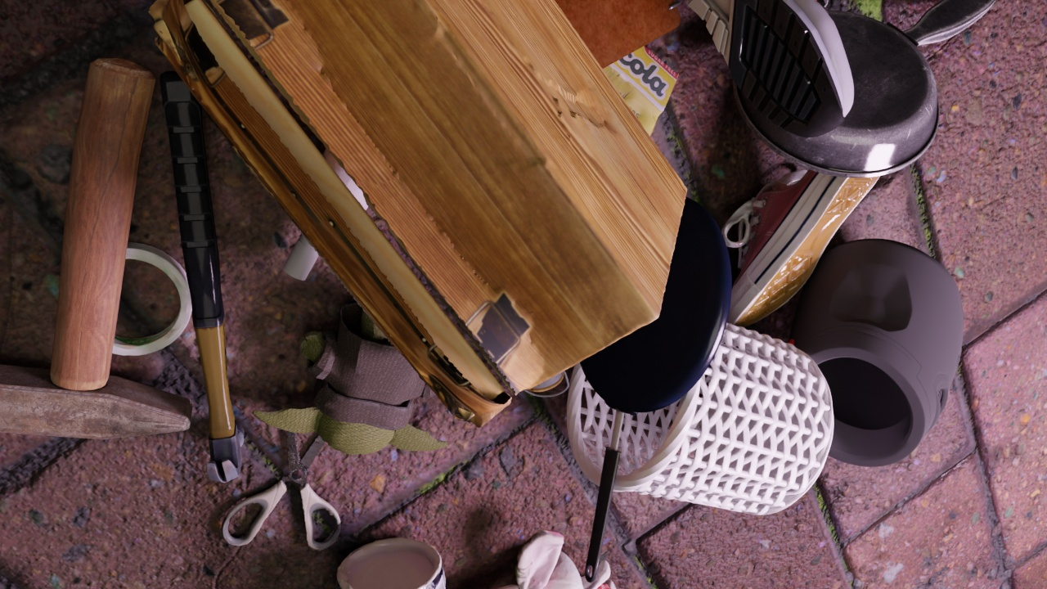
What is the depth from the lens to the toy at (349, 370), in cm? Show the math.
Edges: (312, 333), (417, 451)
Actual size across the line of sight ≈ 14.3 cm
Size in the image = √((417 - 312)² + (451 - 333)²) = 158 px
Focal length ≈ 750 px
Depth = focal length × actual size / size in the image = 750 × 14.3 / 158 = 67.9 cm
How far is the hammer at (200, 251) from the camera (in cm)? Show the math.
Edges: (177, 75), (228, 481)
Actual size across the line of sight ≈ 32.6 cm
Size in the image = √((228 - 177)² + (481 - 75)²) = 409 px
Depth = focal length × actual size / size in the image = 750 × 32.6 / 409 = 59.8 cm
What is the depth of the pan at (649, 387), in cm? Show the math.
Edges: (690, 199), (587, 578)
Actual size across the line of sight ≈ 35.2 cm
Size in the image = √((690 - 587)² + (578 - 199)²) = 393 px
Depth = focal length × actual size / size in the image = 750 × 35.2 / 393 = 67.2 cm
